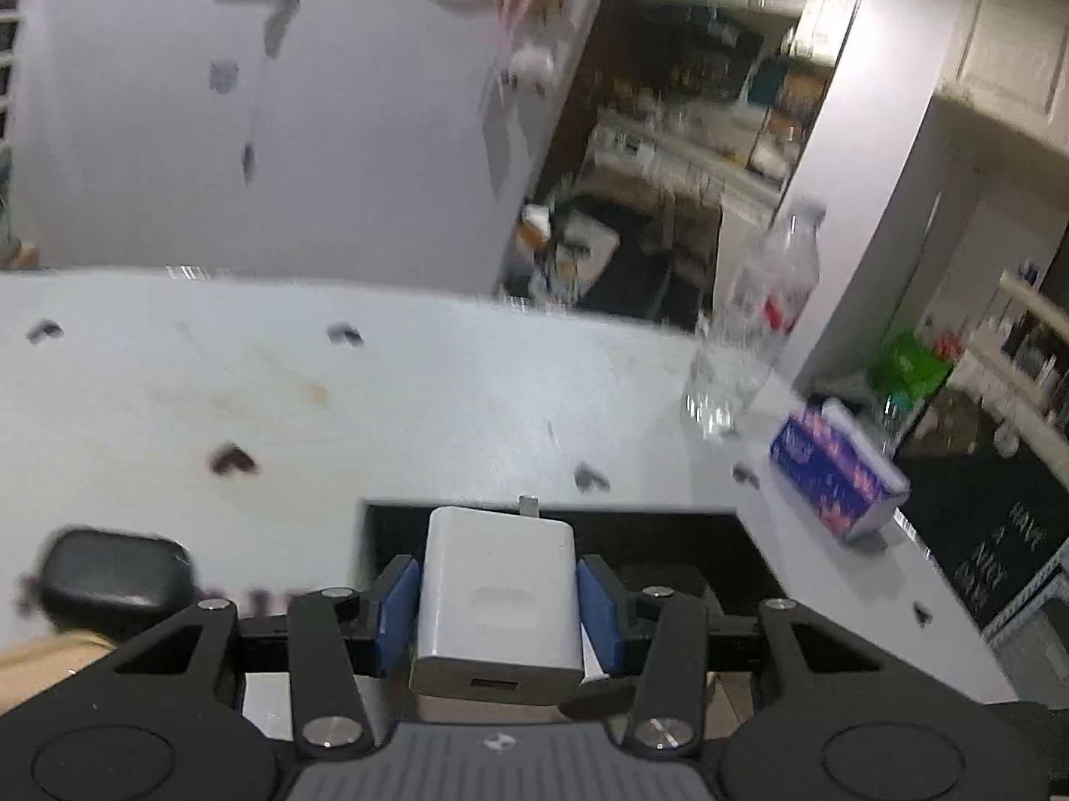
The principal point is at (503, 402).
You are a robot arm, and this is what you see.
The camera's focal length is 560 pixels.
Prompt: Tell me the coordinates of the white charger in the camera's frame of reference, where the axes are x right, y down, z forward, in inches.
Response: (0.0, 1.5, 5.1)

